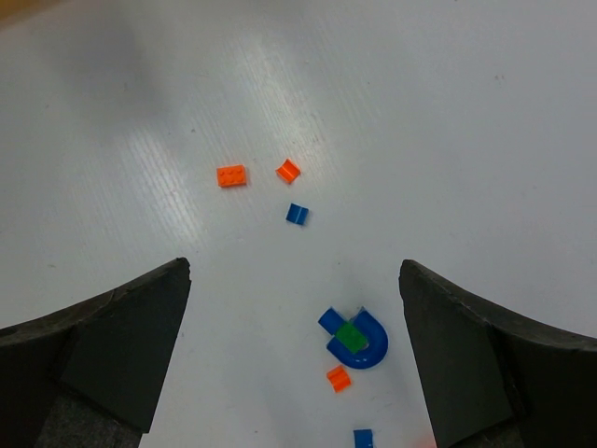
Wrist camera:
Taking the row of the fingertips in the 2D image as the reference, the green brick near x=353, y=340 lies below it.
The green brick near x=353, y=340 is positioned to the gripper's right.
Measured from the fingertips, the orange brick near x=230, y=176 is 19.5 cm away.
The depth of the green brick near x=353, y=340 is 29.2 cm.
